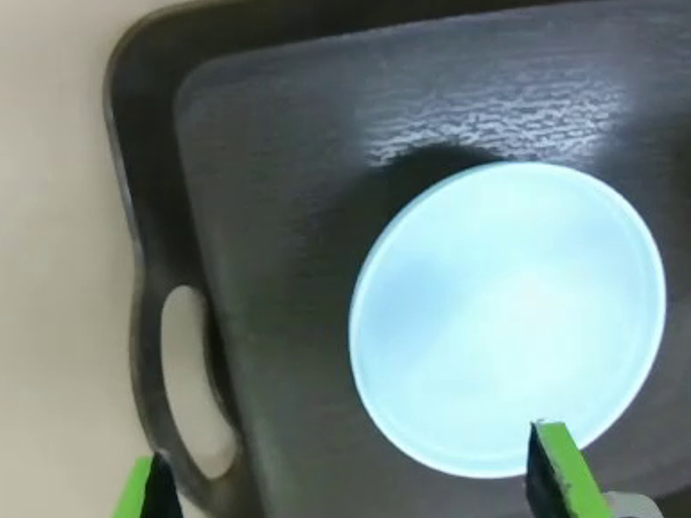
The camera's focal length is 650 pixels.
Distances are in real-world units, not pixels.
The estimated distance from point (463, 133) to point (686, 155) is 10.9 centimetres.
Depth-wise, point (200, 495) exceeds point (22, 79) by 5.6 centimetres.
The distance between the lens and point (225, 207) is 24.6 centimetres.
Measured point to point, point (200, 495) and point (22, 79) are 19.1 centimetres apart.
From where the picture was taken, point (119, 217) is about 23.9 centimetres away.
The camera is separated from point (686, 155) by 26.4 centimetres.
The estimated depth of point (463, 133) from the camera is 24.8 centimetres.
